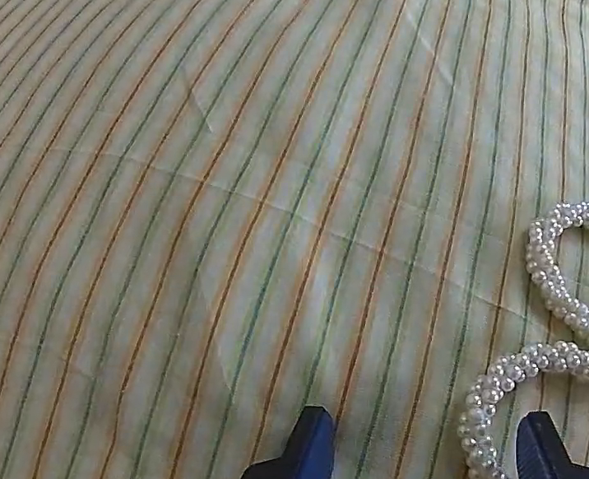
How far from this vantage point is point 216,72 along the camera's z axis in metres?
0.164

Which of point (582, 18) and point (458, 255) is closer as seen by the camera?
point (458, 255)

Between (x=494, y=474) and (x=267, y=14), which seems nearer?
(x=494, y=474)

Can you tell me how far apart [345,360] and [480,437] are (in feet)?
0.132

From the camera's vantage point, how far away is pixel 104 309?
0.129 metres

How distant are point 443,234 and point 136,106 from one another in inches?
4.15

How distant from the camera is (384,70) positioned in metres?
0.171

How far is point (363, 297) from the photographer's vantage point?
0.135 meters

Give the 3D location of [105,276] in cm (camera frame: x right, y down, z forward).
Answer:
(-5.3, 0.9, 13.3)

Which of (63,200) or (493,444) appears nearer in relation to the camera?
(493,444)

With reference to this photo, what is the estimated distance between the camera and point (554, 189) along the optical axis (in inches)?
6.14

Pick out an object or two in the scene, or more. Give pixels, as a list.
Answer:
- pearl necklace (584, 368)

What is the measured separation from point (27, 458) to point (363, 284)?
104mm

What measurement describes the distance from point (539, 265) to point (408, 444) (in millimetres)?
66

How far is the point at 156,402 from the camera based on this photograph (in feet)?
0.396

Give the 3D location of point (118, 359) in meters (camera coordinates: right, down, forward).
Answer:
(-0.047, 0.029, 0.125)

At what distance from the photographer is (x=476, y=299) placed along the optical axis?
0.136 m

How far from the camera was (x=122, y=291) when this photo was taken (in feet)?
0.432
